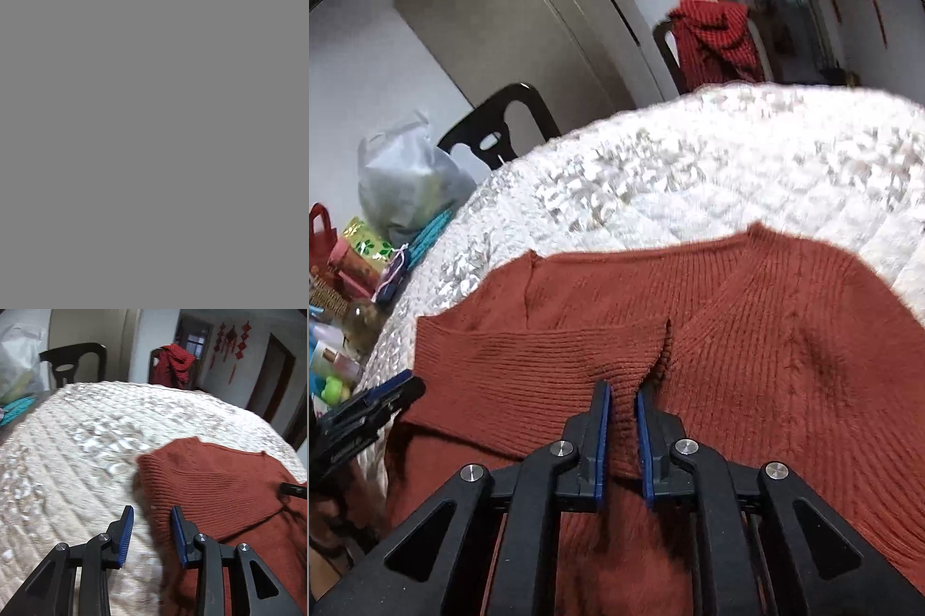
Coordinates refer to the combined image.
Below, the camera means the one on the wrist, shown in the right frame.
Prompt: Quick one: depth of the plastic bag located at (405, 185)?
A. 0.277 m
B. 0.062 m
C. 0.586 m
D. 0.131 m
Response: C. 0.586 m

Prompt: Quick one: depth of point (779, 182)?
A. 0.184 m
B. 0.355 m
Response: A. 0.184 m

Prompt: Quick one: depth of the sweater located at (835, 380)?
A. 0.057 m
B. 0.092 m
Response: B. 0.092 m

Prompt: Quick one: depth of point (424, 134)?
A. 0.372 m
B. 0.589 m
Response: B. 0.589 m

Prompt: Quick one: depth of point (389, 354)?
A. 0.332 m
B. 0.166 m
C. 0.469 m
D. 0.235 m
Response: A. 0.332 m

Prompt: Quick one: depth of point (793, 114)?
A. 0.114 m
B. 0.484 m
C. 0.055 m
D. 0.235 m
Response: D. 0.235 m

